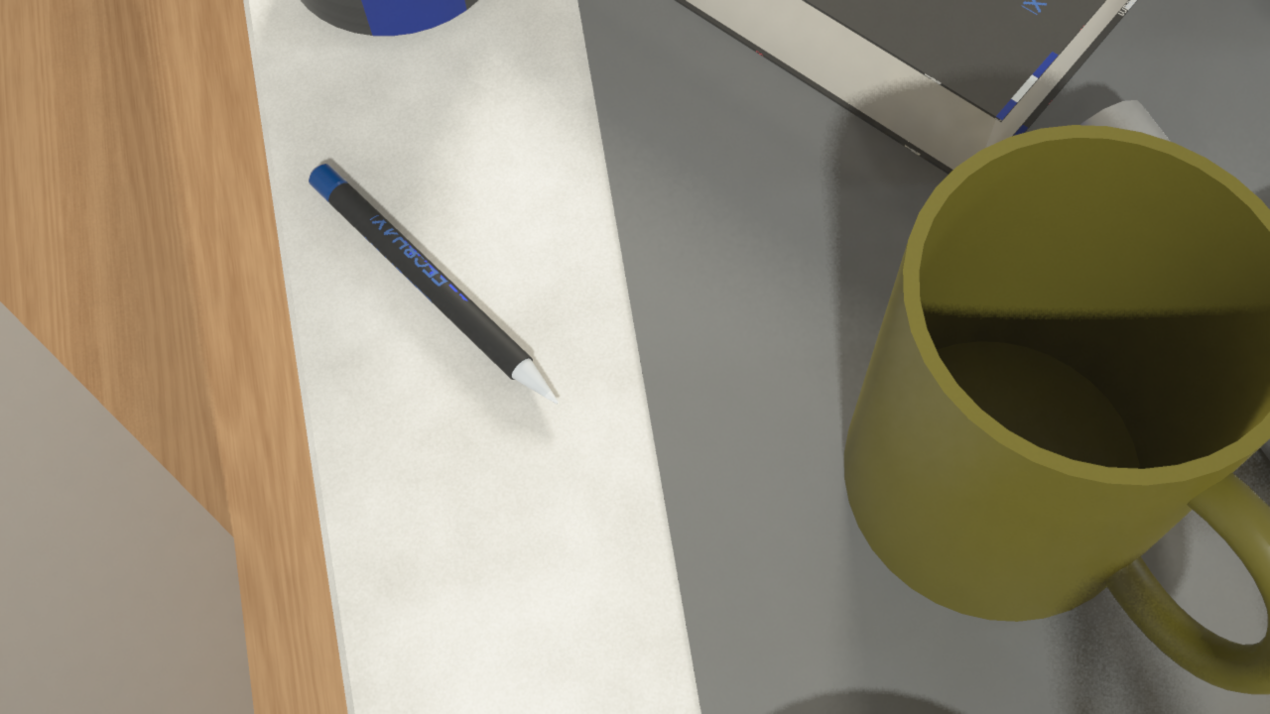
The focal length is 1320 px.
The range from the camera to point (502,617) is 31.9 centimeters.
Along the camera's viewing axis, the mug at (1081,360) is 33.1 centimeters out.
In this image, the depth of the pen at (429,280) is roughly 35.1 centimeters.
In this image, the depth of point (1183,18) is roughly 38.9 centimeters.
